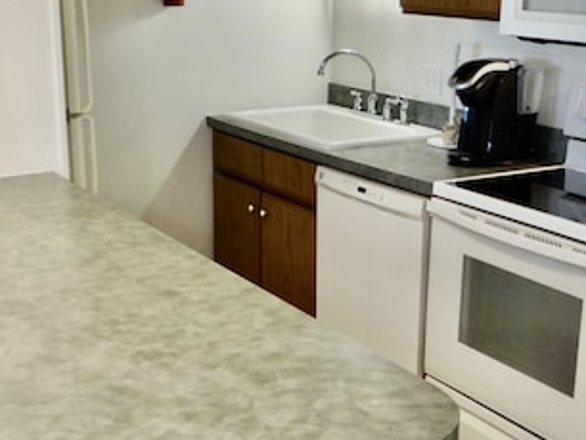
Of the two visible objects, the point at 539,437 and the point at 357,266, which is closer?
the point at 539,437

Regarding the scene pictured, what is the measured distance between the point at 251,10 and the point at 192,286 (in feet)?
8.08

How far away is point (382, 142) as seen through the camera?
11.3ft

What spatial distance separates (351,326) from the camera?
3.33 metres

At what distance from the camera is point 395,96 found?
3940mm

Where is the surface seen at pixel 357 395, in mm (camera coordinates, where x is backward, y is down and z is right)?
(-1406, 267, 98)

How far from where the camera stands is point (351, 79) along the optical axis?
4.25 m

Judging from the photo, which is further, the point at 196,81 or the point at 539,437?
the point at 196,81

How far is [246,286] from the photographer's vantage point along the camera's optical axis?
1.88 m

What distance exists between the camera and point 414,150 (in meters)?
3.33

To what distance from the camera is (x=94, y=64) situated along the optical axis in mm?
3801

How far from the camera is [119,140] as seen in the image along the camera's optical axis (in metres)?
3.93

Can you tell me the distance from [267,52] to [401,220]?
4.91 feet

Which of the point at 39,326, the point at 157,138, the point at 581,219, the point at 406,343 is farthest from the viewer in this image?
the point at 157,138

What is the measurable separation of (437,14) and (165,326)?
1.94 metres

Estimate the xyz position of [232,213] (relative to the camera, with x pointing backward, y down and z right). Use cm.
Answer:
(-407, -3, -27)

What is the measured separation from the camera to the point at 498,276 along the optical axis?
8.70 ft

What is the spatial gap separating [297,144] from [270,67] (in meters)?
0.85

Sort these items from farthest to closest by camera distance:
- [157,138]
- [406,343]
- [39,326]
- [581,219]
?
1. [157,138]
2. [406,343]
3. [581,219]
4. [39,326]

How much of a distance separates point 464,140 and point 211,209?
1.48 metres

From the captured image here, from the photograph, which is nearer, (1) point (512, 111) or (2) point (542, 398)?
(2) point (542, 398)

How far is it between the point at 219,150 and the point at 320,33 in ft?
2.44

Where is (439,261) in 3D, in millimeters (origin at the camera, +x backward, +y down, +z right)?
(-2850, 127, 453)
